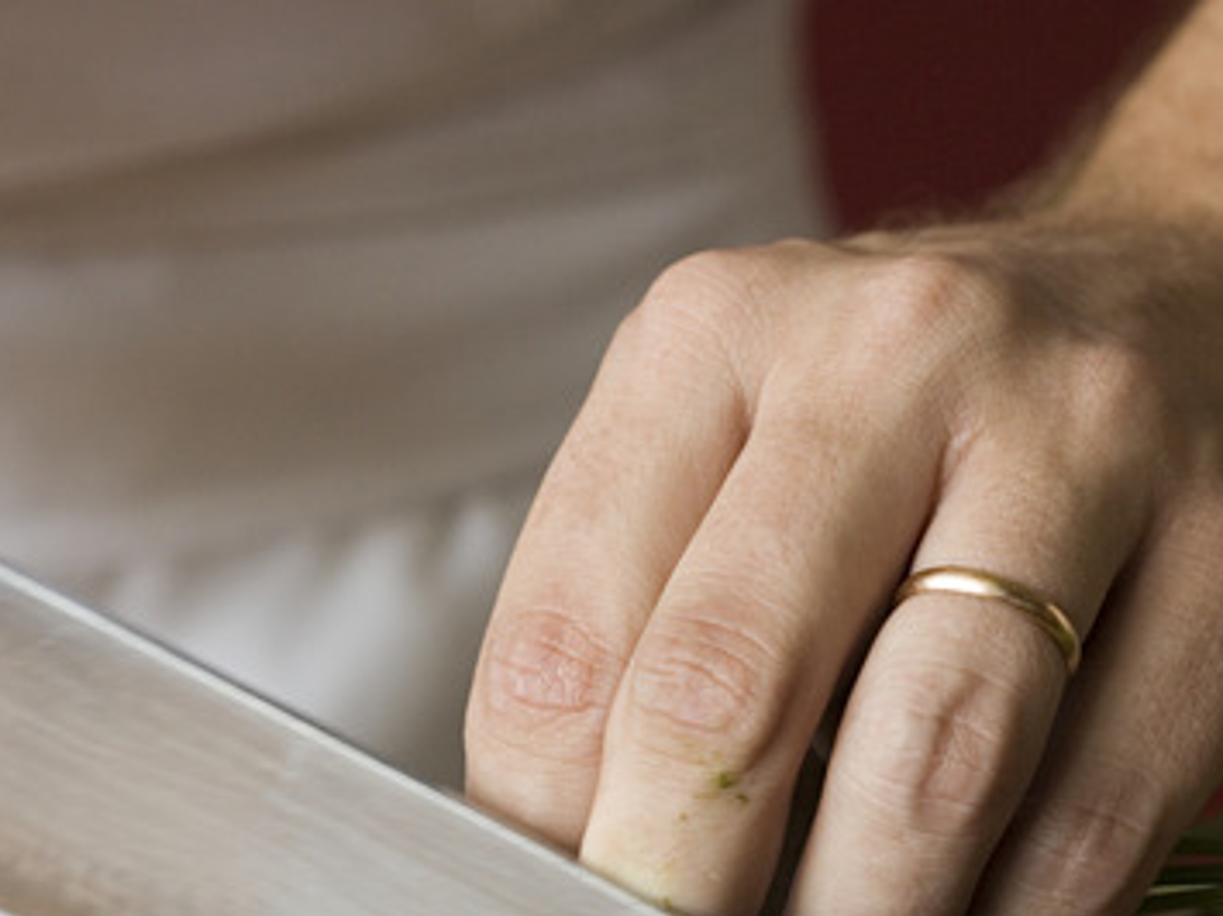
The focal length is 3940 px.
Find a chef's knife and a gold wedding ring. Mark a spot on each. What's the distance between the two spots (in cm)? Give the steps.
Chef's knife: at (322, 859), depth ≈ 46.7 cm
Gold wedding ring: at (1000, 594), depth ≈ 44.5 cm
Offset in the image plane ≈ 8.4 cm
Depth offset = 46.7 - 44.5 = 2.2 cm
Total distance = √(offset in the image plane² + depth offset²) = √(8.4² + 2.2²) = 8.7 cm
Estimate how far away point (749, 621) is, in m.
0.44
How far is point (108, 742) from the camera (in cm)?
47.4
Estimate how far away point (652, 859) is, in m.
0.44
